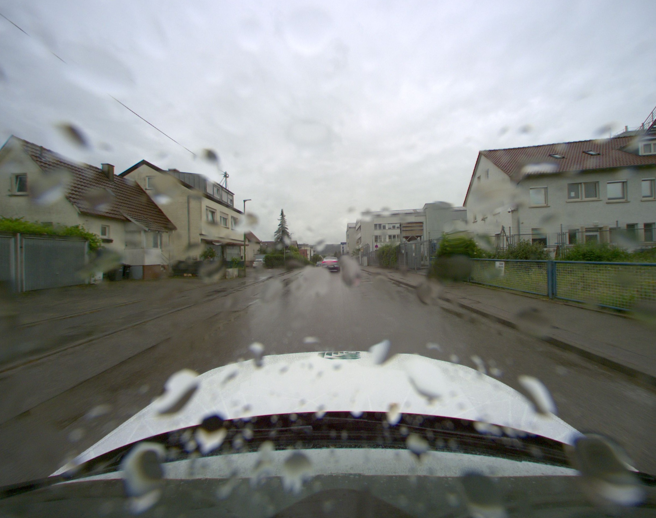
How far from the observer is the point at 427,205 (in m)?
68.2

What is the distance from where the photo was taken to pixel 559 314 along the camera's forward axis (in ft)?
18.4

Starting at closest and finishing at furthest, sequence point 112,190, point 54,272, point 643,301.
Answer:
point 643,301
point 54,272
point 112,190

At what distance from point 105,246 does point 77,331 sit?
11861mm

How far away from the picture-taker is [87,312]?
7727mm

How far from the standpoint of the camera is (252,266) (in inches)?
2091

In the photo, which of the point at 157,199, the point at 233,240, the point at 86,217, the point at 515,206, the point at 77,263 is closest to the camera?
the point at 77,263

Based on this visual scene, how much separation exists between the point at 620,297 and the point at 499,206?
19.8 metres

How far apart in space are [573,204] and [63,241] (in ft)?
102

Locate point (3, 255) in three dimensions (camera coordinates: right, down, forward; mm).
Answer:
(-12226, -131, 10259)

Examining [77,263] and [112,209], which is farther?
[112,209]

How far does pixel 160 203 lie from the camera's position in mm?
21455

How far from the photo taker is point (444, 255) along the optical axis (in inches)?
521

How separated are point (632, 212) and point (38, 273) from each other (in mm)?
34482

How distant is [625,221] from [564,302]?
1910 centimetres

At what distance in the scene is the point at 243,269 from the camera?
21474 millimetres

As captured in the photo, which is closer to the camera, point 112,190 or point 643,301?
point 643,301

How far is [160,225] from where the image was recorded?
19.7 meters

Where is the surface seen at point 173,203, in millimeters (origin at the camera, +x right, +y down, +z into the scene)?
(-12488, -4479, 21493)

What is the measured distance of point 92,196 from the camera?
15217mm

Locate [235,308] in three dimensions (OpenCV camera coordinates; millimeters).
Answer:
(-2889, 1516, 8313)

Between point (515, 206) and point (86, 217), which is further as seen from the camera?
point (515, 206)

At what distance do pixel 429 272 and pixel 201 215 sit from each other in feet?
58.8
